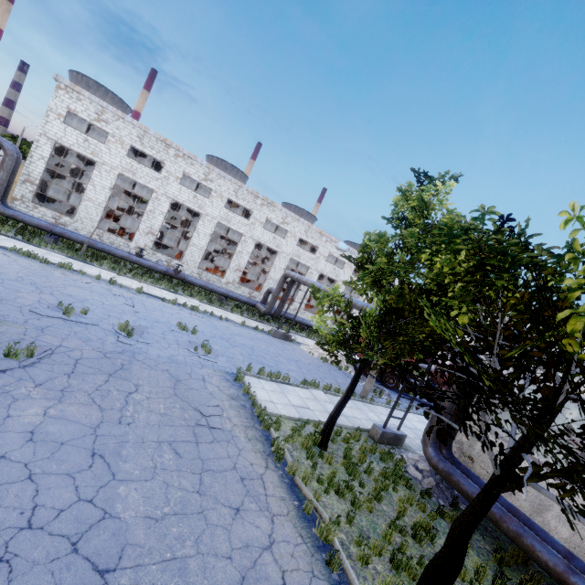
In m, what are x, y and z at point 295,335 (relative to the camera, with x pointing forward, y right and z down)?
(28.23, 0.31, 4.10)

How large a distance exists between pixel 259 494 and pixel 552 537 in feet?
28.7

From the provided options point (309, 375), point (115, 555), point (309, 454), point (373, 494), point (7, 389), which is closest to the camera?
point (115, 555)

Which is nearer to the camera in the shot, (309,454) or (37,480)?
(37,480)

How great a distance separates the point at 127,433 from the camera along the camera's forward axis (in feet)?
22.9

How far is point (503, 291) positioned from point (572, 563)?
8890 millimetres

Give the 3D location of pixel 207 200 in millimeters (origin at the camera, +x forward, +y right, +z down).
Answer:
(28281, -8263, -8882)

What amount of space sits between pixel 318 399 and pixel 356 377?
17.2ft

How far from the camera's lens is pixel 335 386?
59.1 feet

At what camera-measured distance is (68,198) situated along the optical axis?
118 feet

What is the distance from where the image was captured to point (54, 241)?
68.2 feet

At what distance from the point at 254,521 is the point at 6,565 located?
3.96 m

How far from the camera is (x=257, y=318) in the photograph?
88.7ft

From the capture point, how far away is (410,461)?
11727mm

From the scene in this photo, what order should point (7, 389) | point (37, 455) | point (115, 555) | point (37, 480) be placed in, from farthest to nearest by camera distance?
point (7, 389), point (37, 455), point (37, 480), point (115, 555)

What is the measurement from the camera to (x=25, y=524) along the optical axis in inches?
172

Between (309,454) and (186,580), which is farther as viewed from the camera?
(309,454)

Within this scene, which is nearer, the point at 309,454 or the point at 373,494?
the point at 373,494

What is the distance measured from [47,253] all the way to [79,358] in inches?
519

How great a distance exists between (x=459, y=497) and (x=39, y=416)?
13.8 m

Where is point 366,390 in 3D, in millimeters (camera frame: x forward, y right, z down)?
(17922, 4508, 6021)

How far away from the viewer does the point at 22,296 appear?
444 inches

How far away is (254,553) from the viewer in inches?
217
